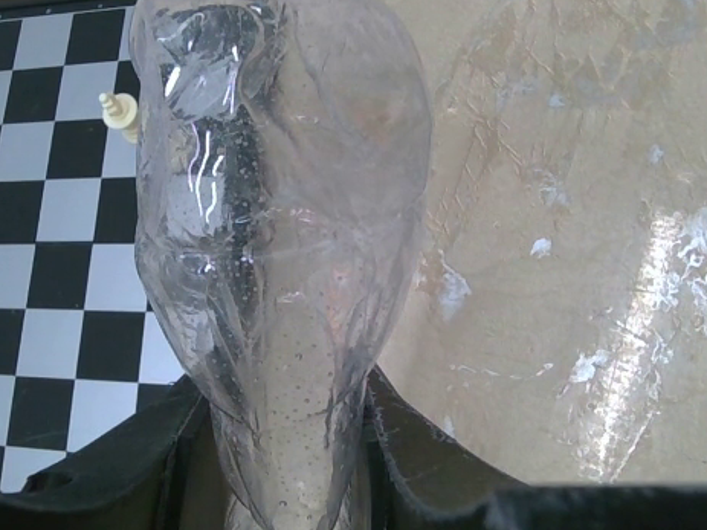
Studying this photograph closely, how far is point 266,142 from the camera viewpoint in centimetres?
7.7

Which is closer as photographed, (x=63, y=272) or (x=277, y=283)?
(x=277, y=283)

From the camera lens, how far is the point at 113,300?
29.9cm

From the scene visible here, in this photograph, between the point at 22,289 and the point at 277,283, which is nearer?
the point at 277,283

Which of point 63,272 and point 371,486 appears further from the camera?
point 63,272

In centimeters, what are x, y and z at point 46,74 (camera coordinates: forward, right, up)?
(33.8, -18.0, 11.2)

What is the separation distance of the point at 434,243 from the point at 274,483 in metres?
0.221

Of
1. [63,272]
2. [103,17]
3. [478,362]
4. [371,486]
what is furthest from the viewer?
[103,17]

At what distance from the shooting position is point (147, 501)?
0.064 meters

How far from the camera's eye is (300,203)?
0.257ft

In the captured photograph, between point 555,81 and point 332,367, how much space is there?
0.877 feet

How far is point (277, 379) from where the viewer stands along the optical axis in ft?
0.272

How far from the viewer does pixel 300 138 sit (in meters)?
0.078

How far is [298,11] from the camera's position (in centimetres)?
7.9

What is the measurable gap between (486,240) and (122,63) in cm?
22.3

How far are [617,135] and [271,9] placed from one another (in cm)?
26.0

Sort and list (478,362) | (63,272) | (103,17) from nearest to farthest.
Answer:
1. (478,362)
2. (63,272)
3. (103,17)

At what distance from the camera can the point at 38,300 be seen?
12.06 inches

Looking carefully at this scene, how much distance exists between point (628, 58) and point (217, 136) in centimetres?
28.7

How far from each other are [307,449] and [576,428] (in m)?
0.216

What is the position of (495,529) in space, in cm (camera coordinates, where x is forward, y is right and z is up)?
(3.3, 0.8, -1.4)

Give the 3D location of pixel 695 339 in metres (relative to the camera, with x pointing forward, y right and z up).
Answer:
(0.270, 0.151, -0.033)

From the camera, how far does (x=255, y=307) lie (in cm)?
8.0
